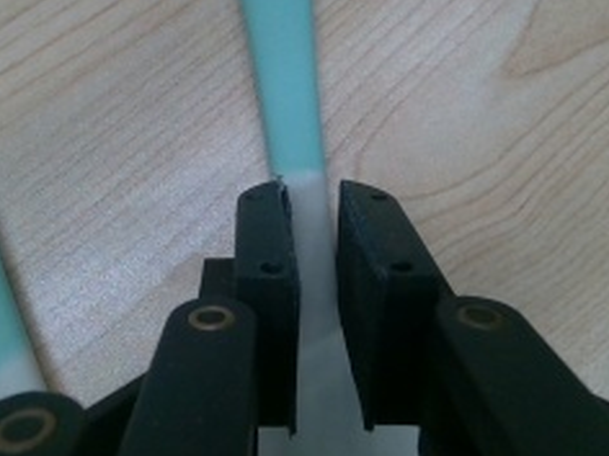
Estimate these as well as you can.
How much is the distance from pixel [130, 186] to pixel [150, 336]? [cm] Digits only. -> 3.1
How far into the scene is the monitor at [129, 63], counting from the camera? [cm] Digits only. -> not in view
What is the depth value of pixel [114, 173]? [cm] Digits only. -> 11.4
What is the distance between pixel [375, 310] and the light wooden counter at [584, 55], measured point to point? [cm] Digits only. -> 8.5
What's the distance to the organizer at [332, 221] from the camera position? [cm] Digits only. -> no organizer in this image
